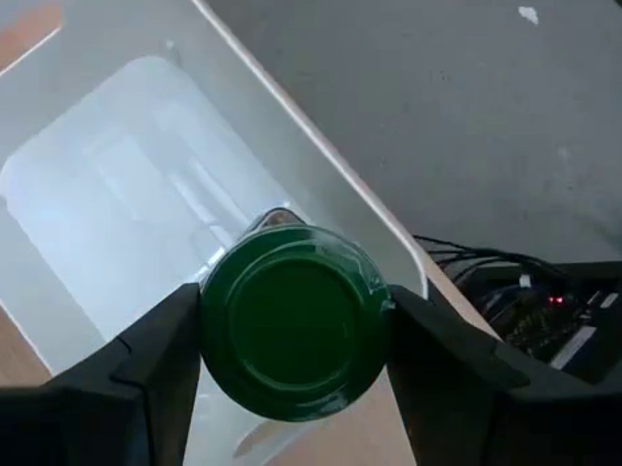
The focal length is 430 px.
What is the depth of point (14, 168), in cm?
23.5
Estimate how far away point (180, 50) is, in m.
0.209
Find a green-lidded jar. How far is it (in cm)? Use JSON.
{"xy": [295, 293], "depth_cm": 9.4}
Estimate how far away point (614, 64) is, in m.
1.092
